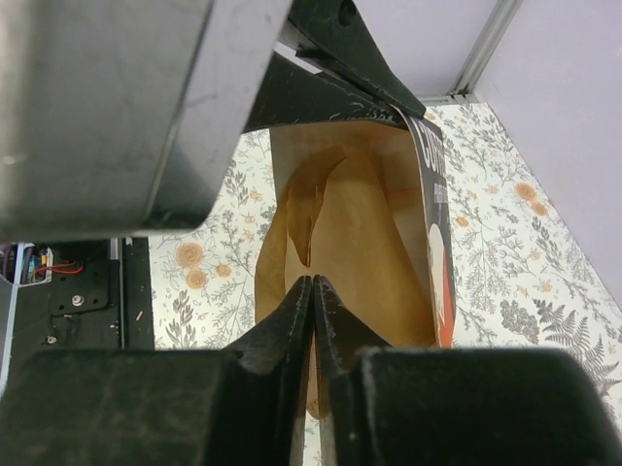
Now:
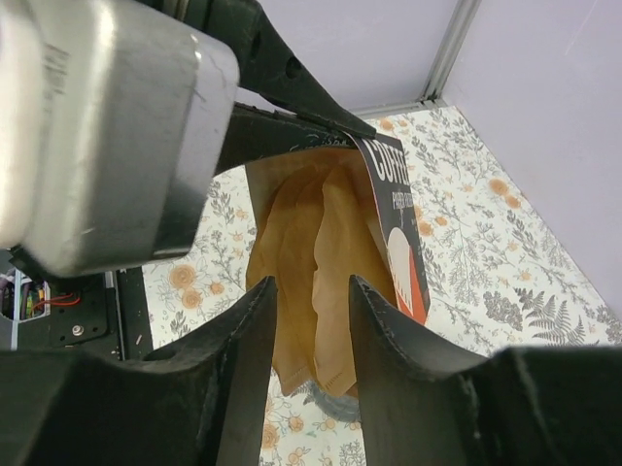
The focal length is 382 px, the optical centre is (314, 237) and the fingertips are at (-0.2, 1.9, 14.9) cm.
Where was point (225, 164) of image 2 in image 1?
[257, 122]
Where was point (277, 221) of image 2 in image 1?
[298, 205]
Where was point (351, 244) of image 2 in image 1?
[376, 238]
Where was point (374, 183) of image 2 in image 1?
[422, 169]
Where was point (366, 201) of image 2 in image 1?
[394, 194]
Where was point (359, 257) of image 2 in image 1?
[383, 254]
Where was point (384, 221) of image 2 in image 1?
[427, 215]
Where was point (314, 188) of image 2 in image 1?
[343, 171]
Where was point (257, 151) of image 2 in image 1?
[293, 113]
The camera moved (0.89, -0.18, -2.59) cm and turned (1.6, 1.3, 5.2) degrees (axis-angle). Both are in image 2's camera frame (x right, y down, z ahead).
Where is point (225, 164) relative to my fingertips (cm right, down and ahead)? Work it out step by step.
In image 1: (257, 122)
Lens distortion: small
With the camera's turn undone = (257, 122) rotated by (-1.6, -1.3, -5.2) degrees = (239, 139)
Parallax in y = 139 - 164 = -25 px
Pixels from centre = 139 - 237 = -98 px
Depth = (focal length × move down - pixels from centre × move ahead) / parallax = (382 × (-0.18) - (-98) × (-2.59)) / (-25) = (-68.76 - 253.82) / (-25) = -322.58 / (-25) = 12.9 cm
Right of the camera = (x - centre x) × depth / focal length = (225 - 314) × 12.9 / 382 = -3.0 cm
Down from the camera = (y - centre y) × depth / focal length = (164 - 237) × 12.9 / 382 = -2.5 cm
Offset = (right, down, depth) - fingertips = (-3.0, -2.5, 12.9) - (-0.2, 1.9, 14.9) = (-2.8, -4.4, -2.0) cm
Would closing now pinch that exact spot? no
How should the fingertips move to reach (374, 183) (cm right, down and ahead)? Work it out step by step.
In image 1: (422, 169)
Lens distortion: small
With the camera's turn undone = (422, 169) rotated by (-1.6, -1.3, -5.2) degrees = (406, 171)
Parallax in x = 406 - 374 = 32 px
Pixels from centre = 406 - 314 = 92 px
Depth = (focal length × move right - pixels from centre × move ahead) / parallax = (382 × 0.89 - 92 × (-2.59)) / 32 = (339.98 - (-238.28)) / 32 = 578.26 / 32 = 18.1 cm
Right of the camera = (x - centre x) × depth / focal length = (374 - 314) × 18.1 / 382 = 2.8 cm
Down from the camera = (y - centre y) × depth / focal length = (183 - 237) × 18.1 / 382 = -2.6 cm
Offset = (right, down, depth) - fingertips = (2.8, -2.6, 18.1) - (-0.2, 1.9, 14.9) = (3.0, -4.5, 3.2) cm
Would closing now pinch that exact spot? no
